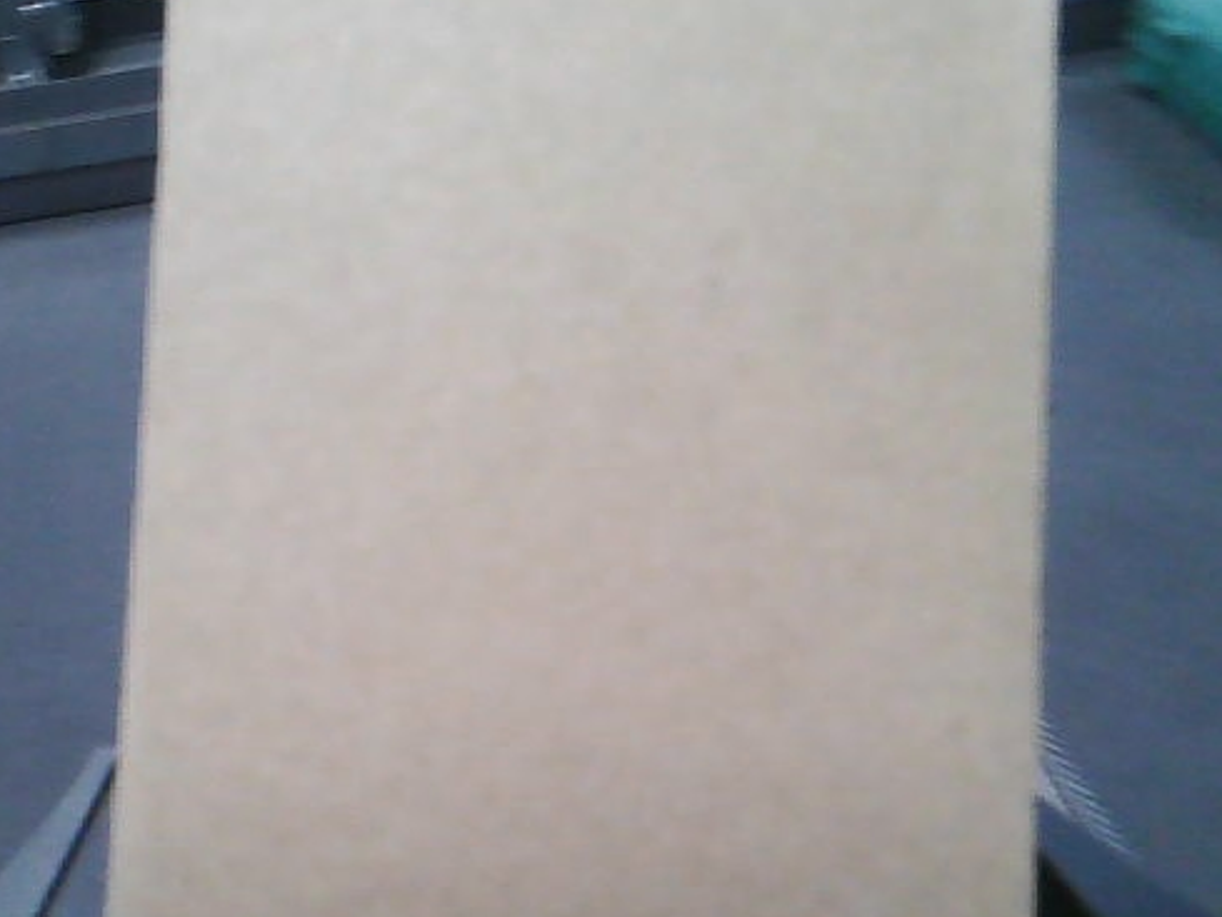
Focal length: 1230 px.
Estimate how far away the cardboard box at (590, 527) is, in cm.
7.5
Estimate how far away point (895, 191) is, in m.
0.07
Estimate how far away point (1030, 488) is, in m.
0.07
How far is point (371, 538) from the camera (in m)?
0.08
